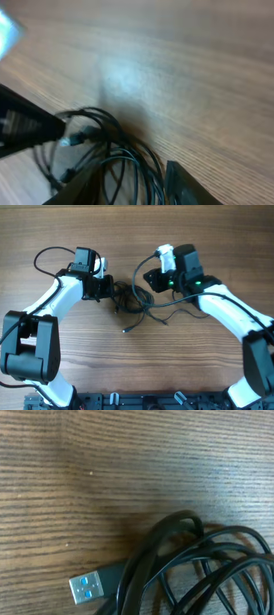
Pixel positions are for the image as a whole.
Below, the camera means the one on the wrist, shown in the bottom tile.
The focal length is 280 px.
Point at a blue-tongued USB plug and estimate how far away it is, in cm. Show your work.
Position in the image: (94, 588)
Edge pixels: (95, 569), (104, 597)
Apparent size = √((104 − 95)² + (597 − 569)²) = 29 px
Real size ≈ 1.3 cm
Depth = focal length × real size ÷ apparent size = 280 × 1.3 ÷ 29 = 12.6 cm
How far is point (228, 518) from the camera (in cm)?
15.8
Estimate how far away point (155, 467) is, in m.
0.13
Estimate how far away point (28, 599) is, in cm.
12.0
